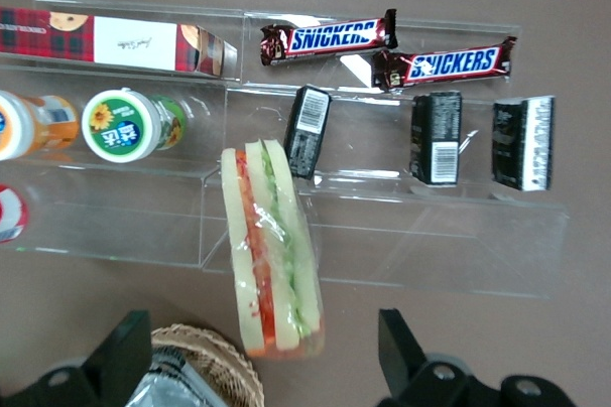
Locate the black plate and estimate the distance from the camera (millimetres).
no black plate in this image
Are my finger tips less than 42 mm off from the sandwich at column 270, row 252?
no
